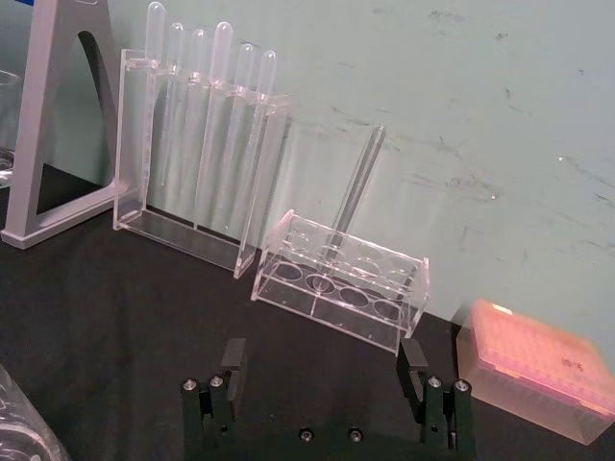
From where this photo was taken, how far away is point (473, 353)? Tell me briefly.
About 34.0 cm from the camera.
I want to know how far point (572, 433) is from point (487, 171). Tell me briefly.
Best guess: 24.2 cm.
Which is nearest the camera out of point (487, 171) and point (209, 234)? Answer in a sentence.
Point (487, 171) is the nearer one.
